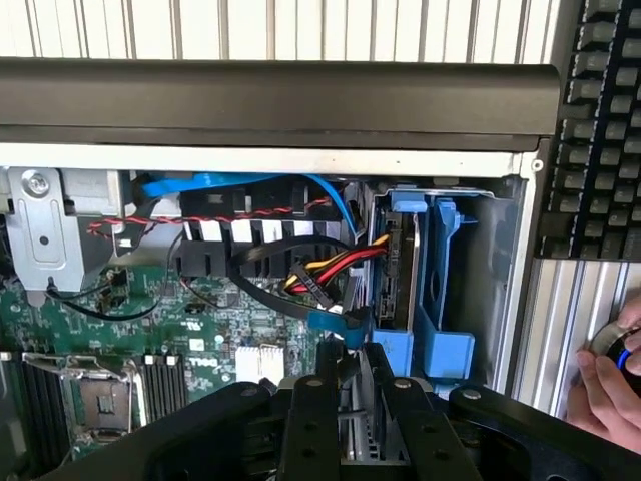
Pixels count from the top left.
the disk @ 394,276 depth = 21 centimetres
the point at 120,426 z-depth = 40 centimetres
distance from camera to the point at 71,154 = 18 centimetres
measured distance the point at 459,278 to the disk @ 394,276 = 8 centimetres
range to the point at 459,278 = 26 centimetres
